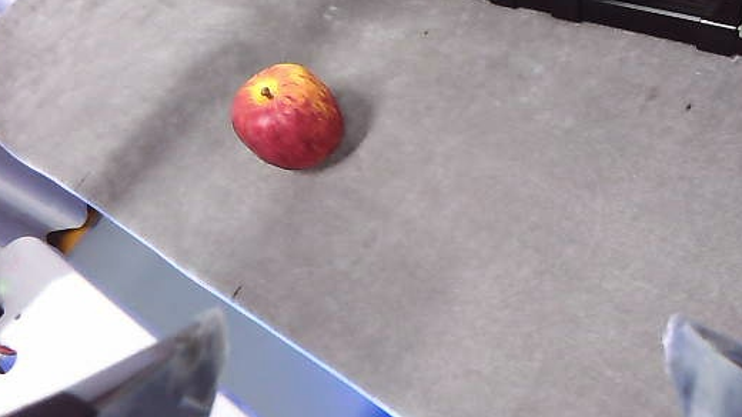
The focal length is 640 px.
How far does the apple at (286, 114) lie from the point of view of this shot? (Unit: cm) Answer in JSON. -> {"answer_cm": 43.9}
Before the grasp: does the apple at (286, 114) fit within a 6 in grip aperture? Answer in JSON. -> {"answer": true}
